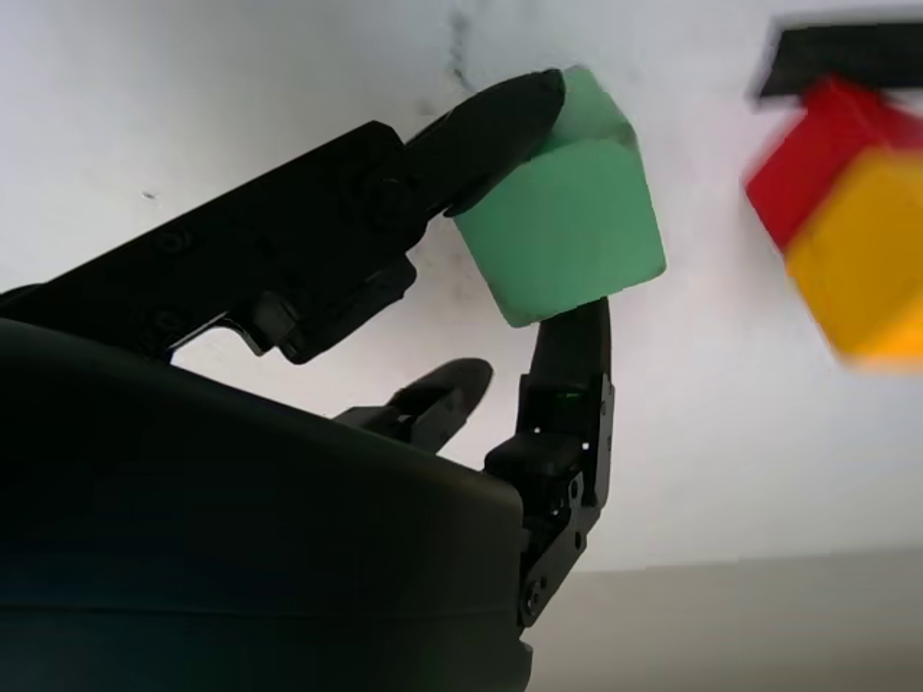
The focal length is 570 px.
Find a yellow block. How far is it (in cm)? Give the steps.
Pixel: (854, 263)
Edge pixels: (854, 162), (854, 356)
Size in pixels = 356 - 162 = 194 px
Actual size ≈ 6.2 cm
Distance from the camera = focal length * actual size / size in pixels = 570 * 6.2 / 194 = 18.2 cm
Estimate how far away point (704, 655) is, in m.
0.762
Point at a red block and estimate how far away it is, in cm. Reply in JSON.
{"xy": [847, 118], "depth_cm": 18.6}
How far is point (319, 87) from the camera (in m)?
0.192
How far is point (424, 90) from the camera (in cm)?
19.5
